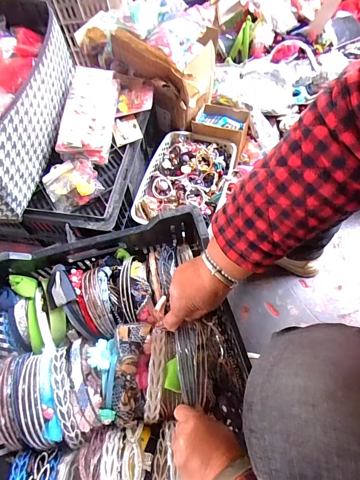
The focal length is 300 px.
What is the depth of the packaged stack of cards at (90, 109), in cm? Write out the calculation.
Endpoints: (110, 71), (90, 161)
Real span ≈ 19.8 cm
Apparent span = √((110 - 90)² + (161 - 71)²) = 92 px
Distance = focal length × real span / apparent span = 300 × 19.8 / 92 = 64.6 cm
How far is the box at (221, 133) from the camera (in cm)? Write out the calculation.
Endpoints: (191, 120), (240, 157)
Real span ≈ 16.6 cm
Apparent span = √((240 - 191)² + (157 - 120)²) = 61 px
Distance = focal length × real span / apparent span = 300 × 16.6 / 61 = 81.6 cm
